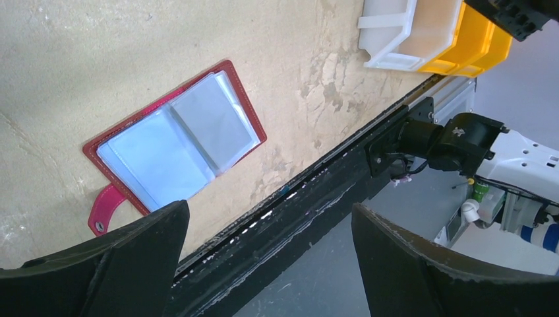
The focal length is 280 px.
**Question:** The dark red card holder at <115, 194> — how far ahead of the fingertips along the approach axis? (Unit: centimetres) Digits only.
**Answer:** 7.2

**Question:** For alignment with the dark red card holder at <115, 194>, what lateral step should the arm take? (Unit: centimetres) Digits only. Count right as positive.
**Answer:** -14.9

